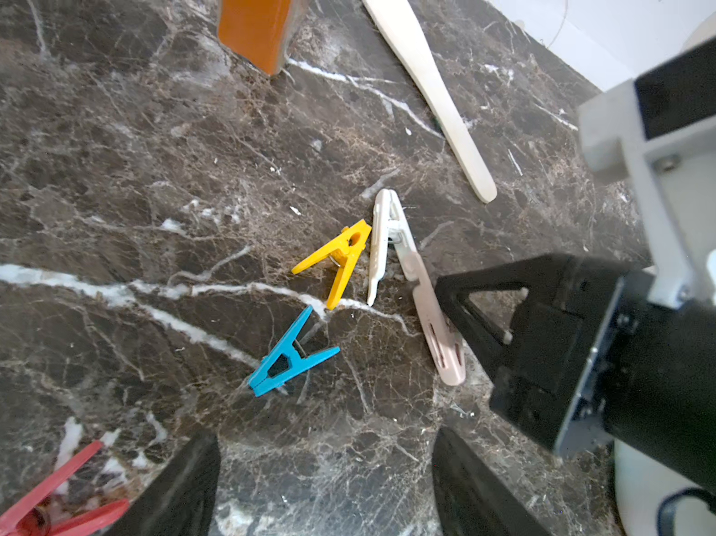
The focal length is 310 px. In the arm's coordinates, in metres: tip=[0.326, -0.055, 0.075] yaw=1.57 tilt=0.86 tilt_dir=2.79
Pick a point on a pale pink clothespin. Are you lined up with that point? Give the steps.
Pale pink clothespin: at (436, 326)
Where the gripper would land if it went straight down: (274, 420)
Error right in the image ≈ 0.100 m
Error up in the image ≈ 0.049 m
Image right, in the arm's axes = (cos(yaw), sin(yaw)) = (cos(1.57), sin(1.57)) = (0.001, 1.000)
Image up, in the arm's axes = (-sin(yaw), cos(yaw)) = (-1.000, 0.001)
Move = error right × image right + error up × image up = 0.100 × (0.001, 1.000) + 0.049 × (-1.000, 0.001) = (-0.049, 0.100) m
New position = tip + move = (0.326, -0.055) + (-0.049, 0.100) = (0.277, 0.045) m
Length of the move = √((-0.049)² + 0.100²) = 0.111 m
Lined up (within 0.02 m)? 0.111 ≥ 0.02, so no
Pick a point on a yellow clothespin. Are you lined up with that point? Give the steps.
Yellow clothespin: at (340, 257)
Where the gripper would land if it went straight down: (274, 420)
Error right in the image ≈ 0.034 m
Error up in the image ≈ 0.083 m
Image right, in the arm's axes = (cos(yaw), sin(yaw)) = (cos(1.57), sin(1.57)) = (0.001, 1.000)
Image up, in the arm's axes = (-sin(yaw), cos(yaw)) = (-1.000, 0.001)
Move = error right × image right + error up × image up = 0.034 × (0.001, 1.000) + 0.083 × (-1.000, 0.001) = (-0.083, 0.034) m
New position = tip + move = (0.326, -0.055) + (-0.083, 0.034) = (0.243, -0.021) m
Length of the move = √((-0.083)² + 0.034²) = 0.090 m
Lined up (within 0.02 m)? 0.090 ≥ 0.02, so no
